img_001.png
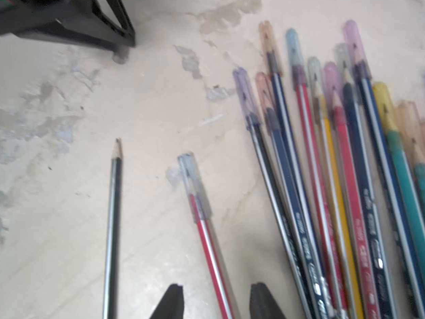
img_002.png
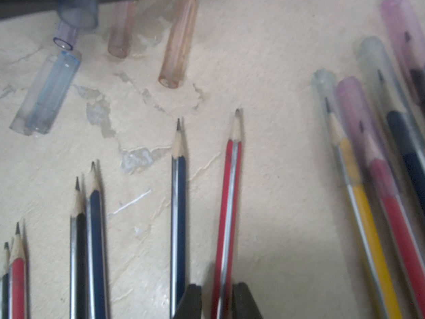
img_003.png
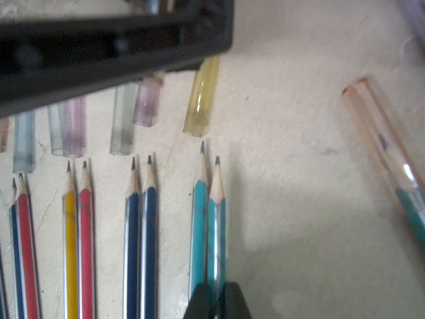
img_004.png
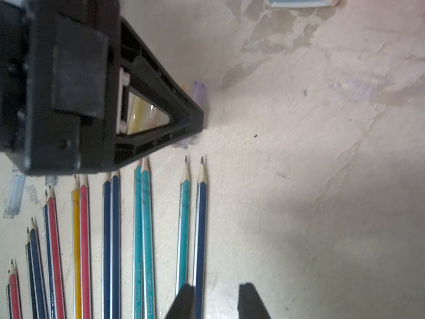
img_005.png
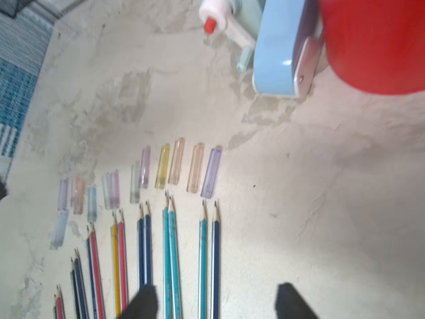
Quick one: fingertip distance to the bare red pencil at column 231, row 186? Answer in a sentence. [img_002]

I'd put it at 4.6 centimetres.

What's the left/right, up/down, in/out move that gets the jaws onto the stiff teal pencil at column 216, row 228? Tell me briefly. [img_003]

Approximately 0.1 centimetres left, 2.0 centimetres up and 1.9 centimetres forward.

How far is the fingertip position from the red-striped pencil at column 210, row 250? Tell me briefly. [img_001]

Something like 5.6 centimetres.

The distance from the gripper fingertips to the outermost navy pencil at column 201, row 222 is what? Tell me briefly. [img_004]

6.8 centimetres in a straight line.

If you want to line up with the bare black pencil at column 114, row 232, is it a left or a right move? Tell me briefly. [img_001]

Confirmed: left.

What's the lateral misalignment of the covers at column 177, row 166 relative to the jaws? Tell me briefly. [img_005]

About 4.8 centimetres left.

